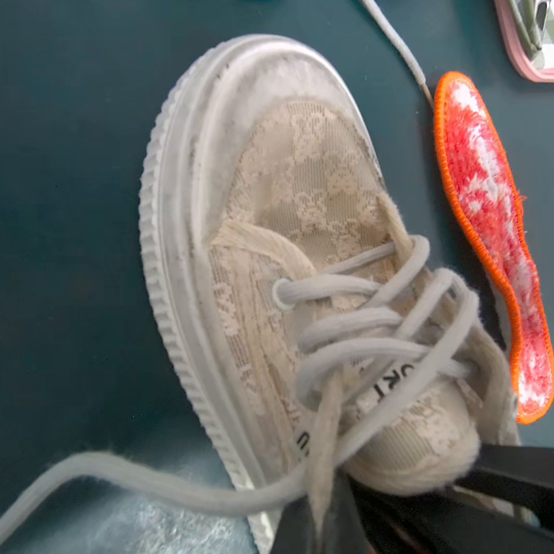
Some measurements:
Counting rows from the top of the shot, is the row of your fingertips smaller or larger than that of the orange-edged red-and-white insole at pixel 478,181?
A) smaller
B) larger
B) larger
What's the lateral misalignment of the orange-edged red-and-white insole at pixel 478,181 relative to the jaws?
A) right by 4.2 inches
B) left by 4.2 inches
A) right by 4.2 inches
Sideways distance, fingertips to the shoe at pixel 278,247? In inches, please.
Left by 0.6 inches
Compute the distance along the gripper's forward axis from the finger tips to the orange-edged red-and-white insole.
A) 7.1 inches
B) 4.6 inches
A) 7.1 inches
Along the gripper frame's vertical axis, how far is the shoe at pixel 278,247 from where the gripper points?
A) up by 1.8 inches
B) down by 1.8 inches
A) up by 1.8 inches
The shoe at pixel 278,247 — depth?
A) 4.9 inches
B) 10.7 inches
A) 4.9 inches
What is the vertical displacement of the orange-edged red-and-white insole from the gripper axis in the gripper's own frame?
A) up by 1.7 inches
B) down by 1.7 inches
A) up by 1.7 inches
